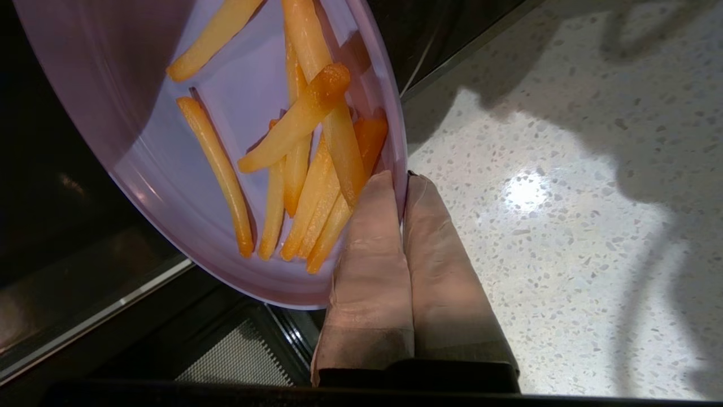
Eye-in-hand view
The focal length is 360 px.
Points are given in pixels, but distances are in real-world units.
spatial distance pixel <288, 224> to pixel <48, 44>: 13.3 cm
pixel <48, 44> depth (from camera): 16.1 cm
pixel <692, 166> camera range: 14.2 cm
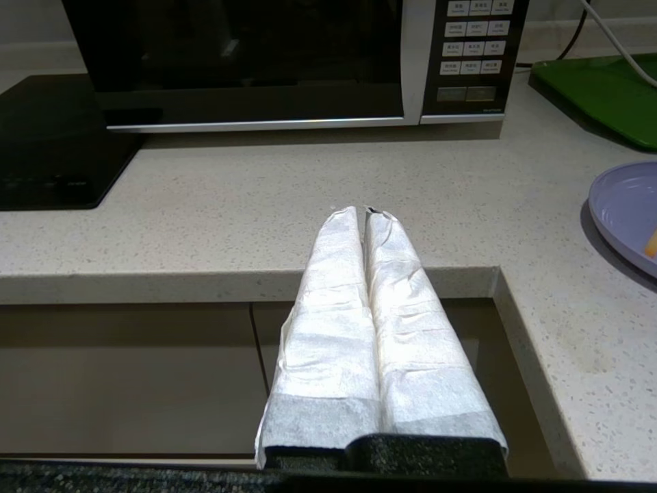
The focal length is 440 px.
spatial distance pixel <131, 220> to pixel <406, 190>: 28.5 cm
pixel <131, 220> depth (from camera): 44.2 cm
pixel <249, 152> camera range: 54.4 cm
